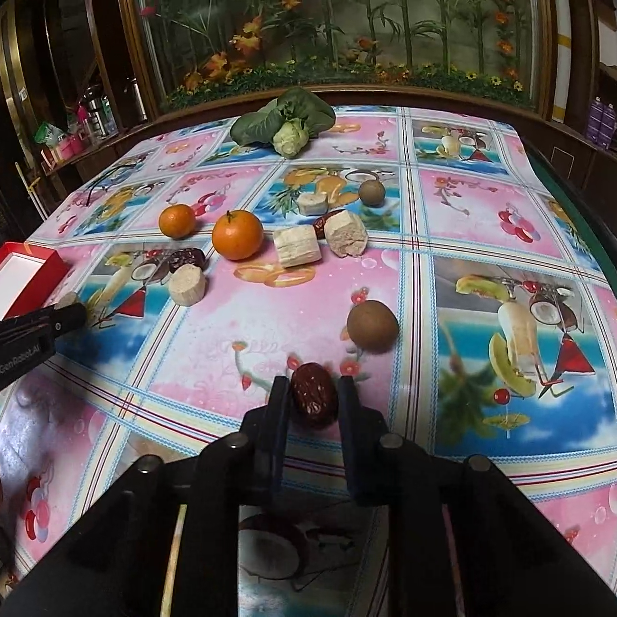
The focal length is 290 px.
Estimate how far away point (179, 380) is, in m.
0.14
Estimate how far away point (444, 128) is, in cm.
32.3
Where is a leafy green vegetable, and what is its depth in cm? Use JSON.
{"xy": [285, 118], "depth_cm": 29.7}
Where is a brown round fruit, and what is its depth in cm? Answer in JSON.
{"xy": [372, 326], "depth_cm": 12.9}
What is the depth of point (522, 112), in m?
0.71
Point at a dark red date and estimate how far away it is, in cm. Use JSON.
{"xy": [314, 397], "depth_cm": 11.2}
